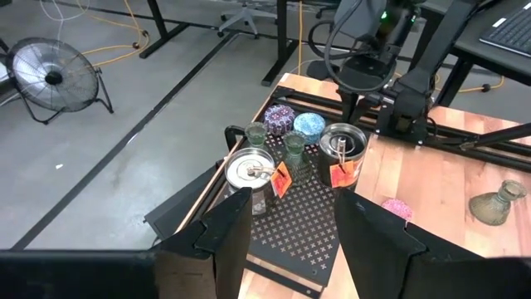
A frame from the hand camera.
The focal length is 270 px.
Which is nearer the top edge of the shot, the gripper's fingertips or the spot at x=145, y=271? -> the gripper's fingertips
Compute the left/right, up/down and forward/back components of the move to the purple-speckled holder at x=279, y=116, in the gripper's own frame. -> 1.1 centimetres right / 6.3 centimetres down / 43.8 centimetres forward
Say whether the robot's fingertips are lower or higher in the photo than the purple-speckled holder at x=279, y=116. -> lower
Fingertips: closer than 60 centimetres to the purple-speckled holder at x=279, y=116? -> yes
